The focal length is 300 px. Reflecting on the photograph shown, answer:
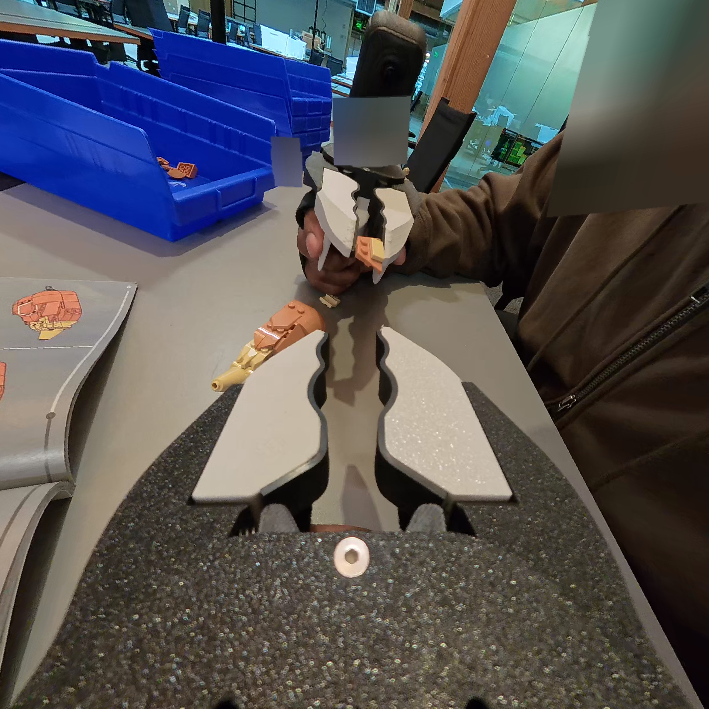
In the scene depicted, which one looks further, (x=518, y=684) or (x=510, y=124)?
(x=510, y=124)

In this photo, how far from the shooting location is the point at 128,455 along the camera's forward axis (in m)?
0.165

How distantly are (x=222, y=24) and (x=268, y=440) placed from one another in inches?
66.09

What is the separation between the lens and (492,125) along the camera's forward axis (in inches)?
150.35

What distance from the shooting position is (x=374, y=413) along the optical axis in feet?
0.746

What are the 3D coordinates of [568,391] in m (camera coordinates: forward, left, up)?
(0.277, -0.199, -0.035)

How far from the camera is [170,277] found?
0.279m

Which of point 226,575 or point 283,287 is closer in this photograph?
point 226,575

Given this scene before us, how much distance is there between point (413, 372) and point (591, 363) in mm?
244

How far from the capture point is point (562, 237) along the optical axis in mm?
324

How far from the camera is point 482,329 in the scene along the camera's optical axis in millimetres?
352

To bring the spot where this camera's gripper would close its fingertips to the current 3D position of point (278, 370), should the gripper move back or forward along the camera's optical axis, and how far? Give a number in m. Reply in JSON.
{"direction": "back", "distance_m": 0.044}

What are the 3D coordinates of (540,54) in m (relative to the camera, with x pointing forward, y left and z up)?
(3.139, -1.966, 3.162)

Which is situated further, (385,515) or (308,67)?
(308,67)

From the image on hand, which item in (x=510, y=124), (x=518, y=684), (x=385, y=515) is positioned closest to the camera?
(x=518, y=684)

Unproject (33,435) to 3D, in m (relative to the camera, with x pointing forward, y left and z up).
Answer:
(0.138, 0.148, -0.037)

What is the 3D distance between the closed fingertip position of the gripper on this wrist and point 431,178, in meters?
0.977

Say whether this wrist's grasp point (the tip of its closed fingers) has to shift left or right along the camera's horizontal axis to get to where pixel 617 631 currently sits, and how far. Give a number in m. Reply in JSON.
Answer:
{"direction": "right", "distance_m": 0.040}

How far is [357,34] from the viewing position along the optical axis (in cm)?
487.4

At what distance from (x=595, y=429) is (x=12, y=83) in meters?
0.562

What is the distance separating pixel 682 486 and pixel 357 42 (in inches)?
278.87

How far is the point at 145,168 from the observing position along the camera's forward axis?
0.866ft

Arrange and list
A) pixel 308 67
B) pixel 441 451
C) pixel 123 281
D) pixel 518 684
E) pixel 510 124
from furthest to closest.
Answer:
pixel 510 124 → pixel 308 67 → pixel 123 281 → pixel 441 451 → pixel 518 684

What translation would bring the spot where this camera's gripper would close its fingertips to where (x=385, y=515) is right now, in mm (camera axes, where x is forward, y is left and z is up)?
(32, -19, -105)

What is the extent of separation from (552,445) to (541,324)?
0.436 feet

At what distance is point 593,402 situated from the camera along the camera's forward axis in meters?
0.249

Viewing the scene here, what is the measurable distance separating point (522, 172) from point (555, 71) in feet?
13.516
